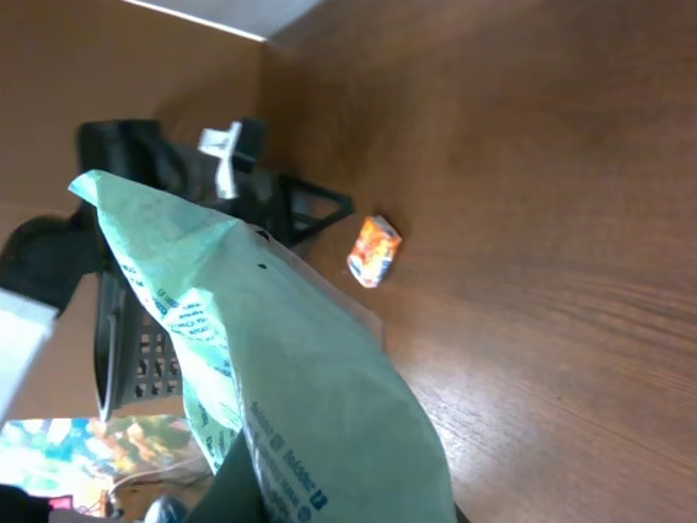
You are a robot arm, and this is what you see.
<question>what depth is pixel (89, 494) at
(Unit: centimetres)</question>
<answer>I'd say 242.7 centimetres.</answer>
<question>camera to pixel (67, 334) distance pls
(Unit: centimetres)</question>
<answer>Maybe 85.1 centimetres.</answer>
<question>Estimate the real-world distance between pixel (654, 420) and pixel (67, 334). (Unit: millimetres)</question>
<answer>Around 901 millimetres, point to point.</answer>
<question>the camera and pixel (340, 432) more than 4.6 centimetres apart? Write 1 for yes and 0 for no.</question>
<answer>1</answer>
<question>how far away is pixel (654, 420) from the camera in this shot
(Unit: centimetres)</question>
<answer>Somewhere near 32.2 centimetres.</answer>
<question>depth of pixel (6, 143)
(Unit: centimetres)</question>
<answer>Around 79.1 centimetres.</answer>
